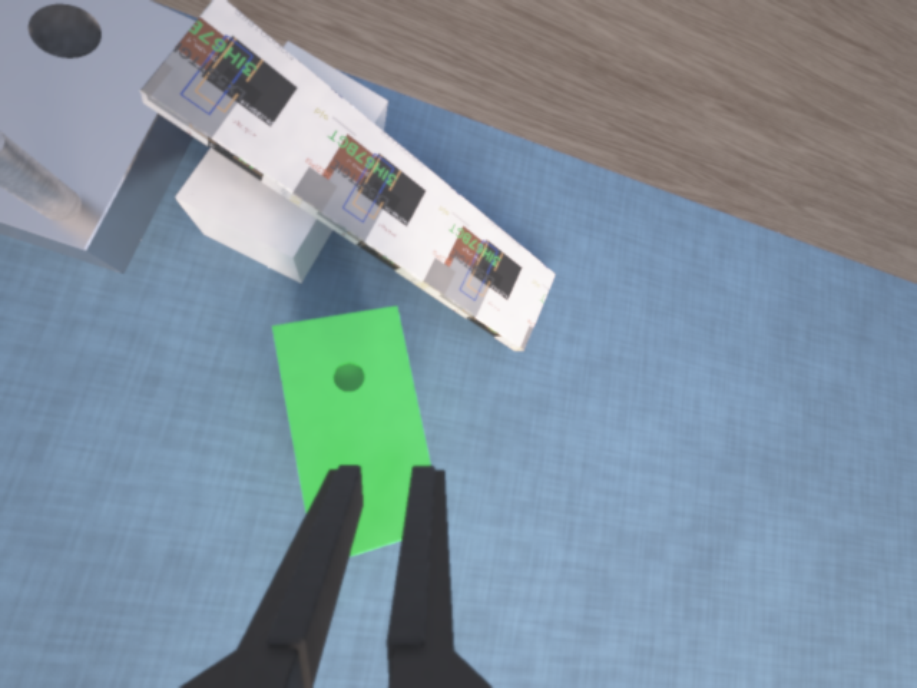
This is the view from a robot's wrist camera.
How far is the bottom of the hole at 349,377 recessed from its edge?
Approximately 0.5cm.

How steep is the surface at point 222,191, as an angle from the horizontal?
Approximately 0°.

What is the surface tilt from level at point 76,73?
Approximately 0°.

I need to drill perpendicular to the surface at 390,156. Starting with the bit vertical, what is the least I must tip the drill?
Approximately 18°.

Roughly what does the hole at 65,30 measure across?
Approximately 2.4cm.

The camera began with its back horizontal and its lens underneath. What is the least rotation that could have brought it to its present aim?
Approximately 17°.

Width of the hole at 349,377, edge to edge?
Approximately 1.0cm.

